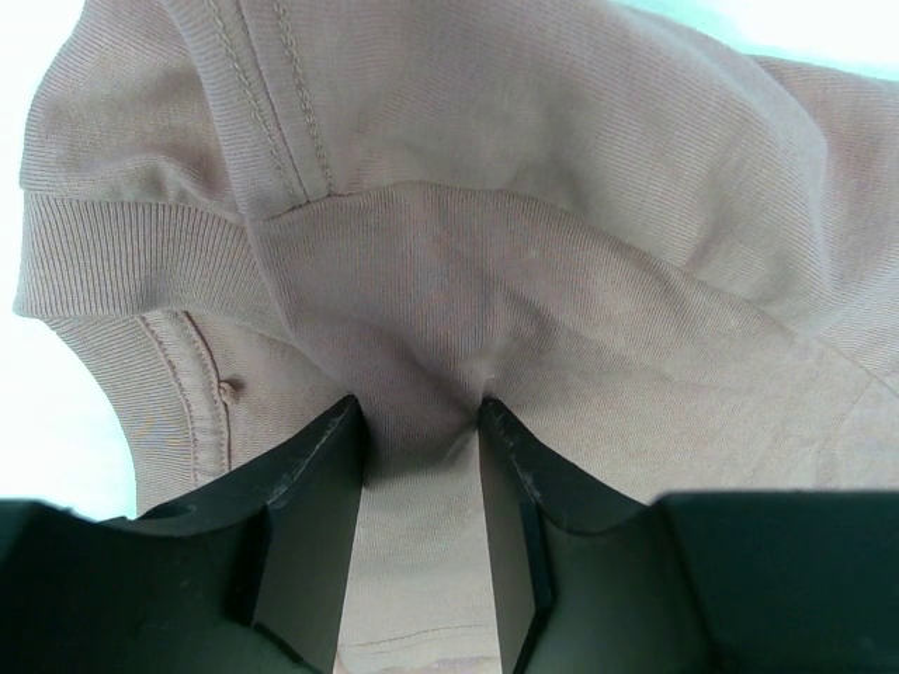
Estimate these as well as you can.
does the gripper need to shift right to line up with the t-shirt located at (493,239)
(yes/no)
Yes
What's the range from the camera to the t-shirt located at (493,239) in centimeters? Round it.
13cm
